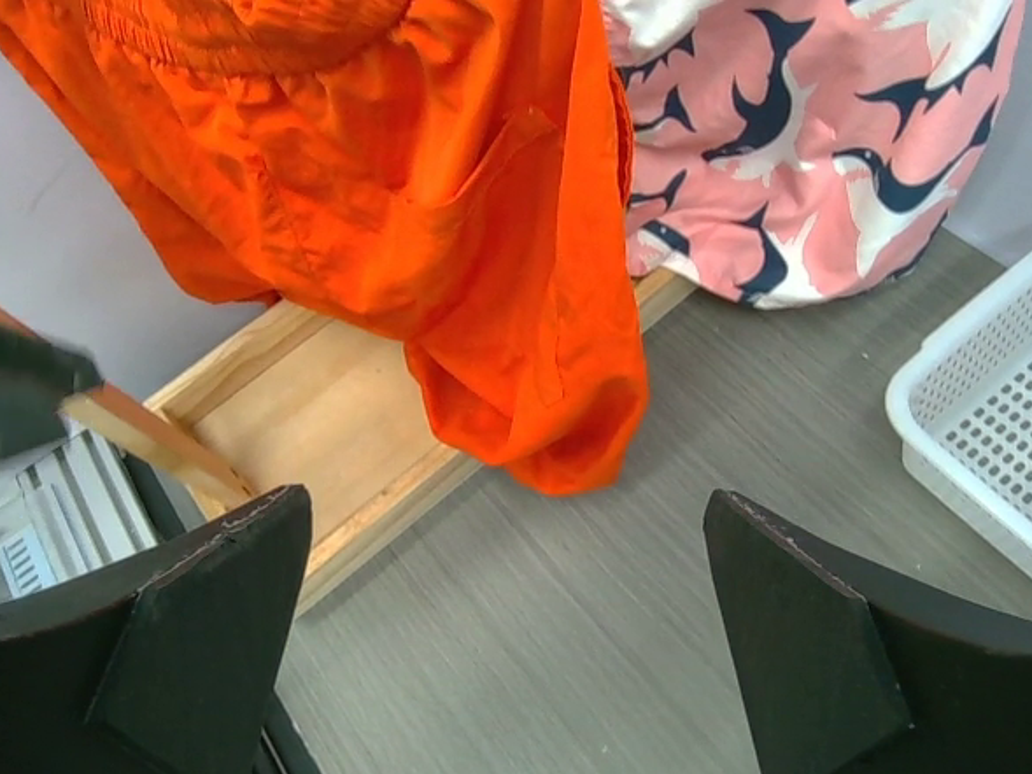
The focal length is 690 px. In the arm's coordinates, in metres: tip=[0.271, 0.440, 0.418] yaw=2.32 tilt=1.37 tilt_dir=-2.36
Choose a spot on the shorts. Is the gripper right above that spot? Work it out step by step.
Shorts: pixel (393, 191)
Spot straight below the gripper: (592, 701)
Gap right in the image ≈ -0.079 m
Gap up in the image ≈ 0.217 m
Image right, in the arm's axes = (cos(yaw), sin(yaw)) = (cos(2.32), sin(2.32)) = (-0.681, 0.732)
Image up, in the arm's axes = (-sin(yaw), cos(yaw)) = (-0.732, -0.681)
Move = gap right · image right + gap up · image up = -0.079 · (-0.681, 0.732) + 0.217 · (-0.732, -0.681) = (-0.105, -0.206) m
Goal = tip + move = (0.271, 0.440) + (-0.105, -0.206) = (0.166, 0.234) m
Length of the move = √((-0.105)² + (-0.206)²) = 0.231 m
Lined up (within 0.02 m)? 0.231 ≥ 0.02, so no
